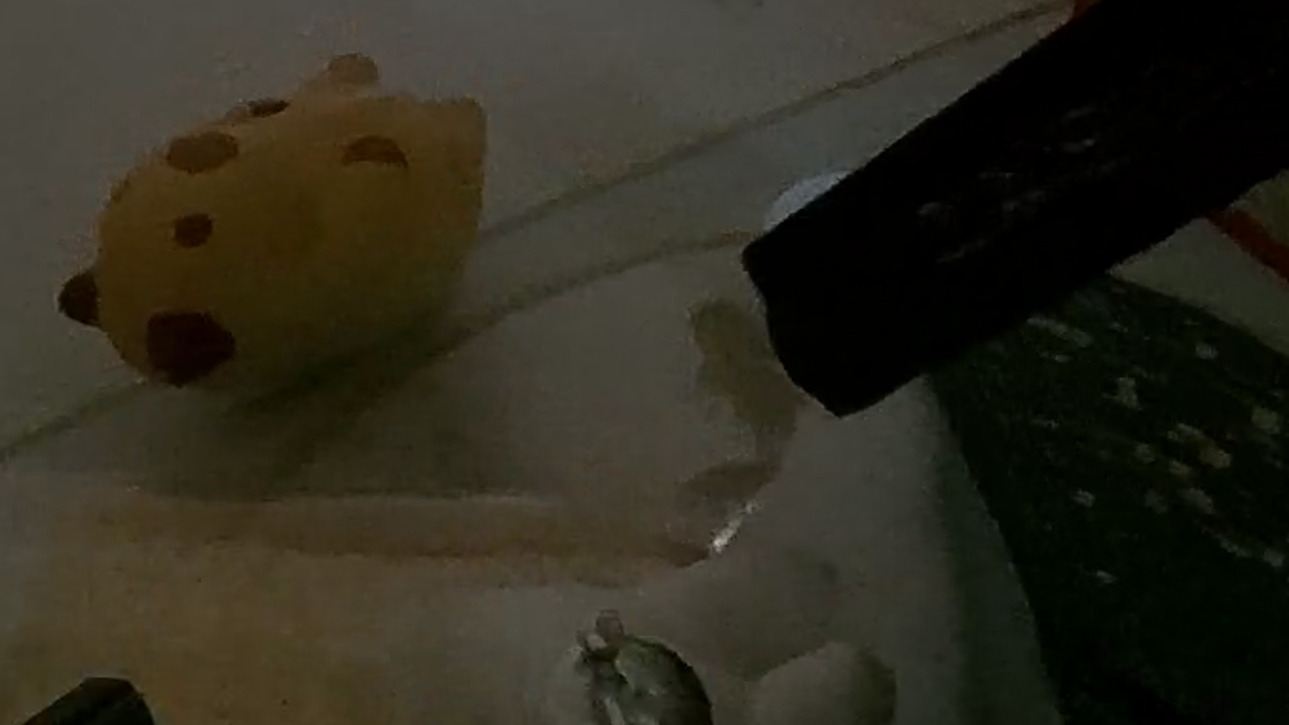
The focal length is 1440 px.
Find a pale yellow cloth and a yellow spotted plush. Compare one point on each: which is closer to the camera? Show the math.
Pale yellow cloth: pixel (285, 665), depth ≈ 18.6 cm
Yellow spotted plush: pixel (285, 247), depth ≈ 21.9 cm
Compare the depths: 18.6 < 21.9
Closer to the camera: pale yellow cloth
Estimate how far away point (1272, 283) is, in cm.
27.9
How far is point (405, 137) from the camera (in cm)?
24.1
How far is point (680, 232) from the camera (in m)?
0.29
